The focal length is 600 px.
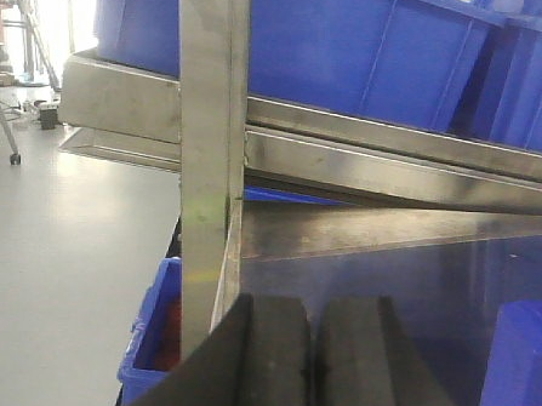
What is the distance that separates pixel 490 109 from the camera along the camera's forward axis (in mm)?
725

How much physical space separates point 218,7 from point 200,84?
73 mm

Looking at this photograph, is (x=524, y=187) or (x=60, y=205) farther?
(x=60, y=205)

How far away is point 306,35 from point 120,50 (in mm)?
205

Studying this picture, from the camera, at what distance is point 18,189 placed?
2487 millimetres

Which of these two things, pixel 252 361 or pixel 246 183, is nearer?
pixel 252 361

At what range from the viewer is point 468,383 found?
354 millimetres

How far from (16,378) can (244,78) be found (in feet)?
3.671

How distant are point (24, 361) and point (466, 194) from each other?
1.208m

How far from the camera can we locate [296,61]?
2.256ft

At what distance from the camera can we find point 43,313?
166.5 cm

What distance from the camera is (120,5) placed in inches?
25.60

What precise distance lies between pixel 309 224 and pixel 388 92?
0.234 metres

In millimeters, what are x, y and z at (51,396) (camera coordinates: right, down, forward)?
(-484, 429, 1363)

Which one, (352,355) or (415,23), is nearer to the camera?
(352,355)

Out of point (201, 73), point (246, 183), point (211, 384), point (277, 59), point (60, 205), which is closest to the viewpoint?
point (211, 384)

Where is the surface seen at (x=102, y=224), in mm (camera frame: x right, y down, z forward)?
(-611, 79, 2213)

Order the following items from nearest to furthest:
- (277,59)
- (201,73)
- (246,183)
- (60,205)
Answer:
(201,73) → (246,183) → (277,59) → (60,205)

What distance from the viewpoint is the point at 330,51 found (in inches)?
27.08

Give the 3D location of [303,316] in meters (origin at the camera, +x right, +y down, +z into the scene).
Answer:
(0.006, 0.020, 0.106)

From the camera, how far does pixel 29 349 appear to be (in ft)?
4.973

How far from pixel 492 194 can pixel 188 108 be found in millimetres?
340

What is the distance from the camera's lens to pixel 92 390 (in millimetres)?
1389
